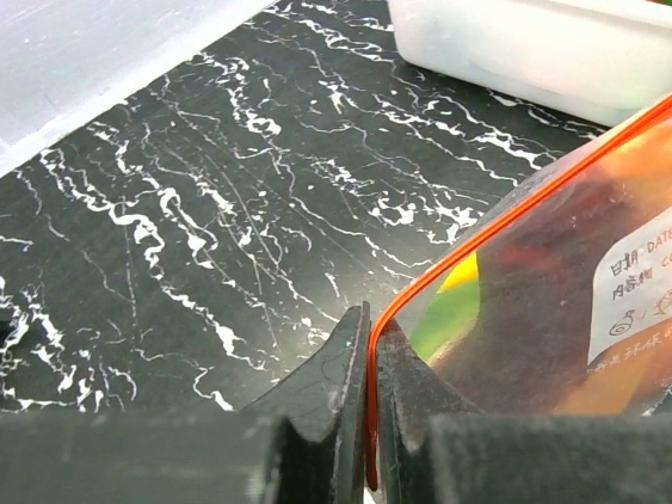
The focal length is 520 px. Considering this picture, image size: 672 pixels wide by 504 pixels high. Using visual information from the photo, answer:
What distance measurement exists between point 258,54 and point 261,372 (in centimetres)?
41.5

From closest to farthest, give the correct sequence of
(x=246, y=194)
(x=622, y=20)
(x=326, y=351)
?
(x=326, y=351) < (x=622, y=20) < (x=246, y=194)

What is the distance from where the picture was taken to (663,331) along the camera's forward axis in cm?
20.0

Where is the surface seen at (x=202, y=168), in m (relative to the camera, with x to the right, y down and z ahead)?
(-0.138, -0.087, 0.554)

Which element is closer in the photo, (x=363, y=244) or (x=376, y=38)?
(x=363, y=244)

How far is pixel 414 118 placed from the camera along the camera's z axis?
543mm

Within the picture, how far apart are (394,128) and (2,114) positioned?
42.6cm

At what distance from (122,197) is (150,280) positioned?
0.382 ft

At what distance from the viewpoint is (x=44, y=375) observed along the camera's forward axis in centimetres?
44.9

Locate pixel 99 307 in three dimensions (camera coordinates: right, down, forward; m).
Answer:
(-0.210, 0.050, 0.479)

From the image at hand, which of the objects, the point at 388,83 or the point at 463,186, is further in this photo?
the point at 388,83

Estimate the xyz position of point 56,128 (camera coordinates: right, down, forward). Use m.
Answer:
(-0.324, -0.144, 0.628)

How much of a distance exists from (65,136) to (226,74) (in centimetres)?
19.9

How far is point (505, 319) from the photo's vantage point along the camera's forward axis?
17.1 centimetres

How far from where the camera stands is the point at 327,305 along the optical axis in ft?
1.437

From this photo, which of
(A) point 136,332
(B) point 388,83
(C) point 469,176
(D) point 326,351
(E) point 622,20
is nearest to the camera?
(D) point 326,351

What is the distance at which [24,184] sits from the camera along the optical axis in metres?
0.587

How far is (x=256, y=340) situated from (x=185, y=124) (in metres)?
0.292

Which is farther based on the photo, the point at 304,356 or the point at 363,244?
the point at 363,244

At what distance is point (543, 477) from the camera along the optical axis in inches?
1.21

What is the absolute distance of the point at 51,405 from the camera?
432mm

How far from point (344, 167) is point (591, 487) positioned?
50.1 centimetres

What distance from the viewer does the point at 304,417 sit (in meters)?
0.076
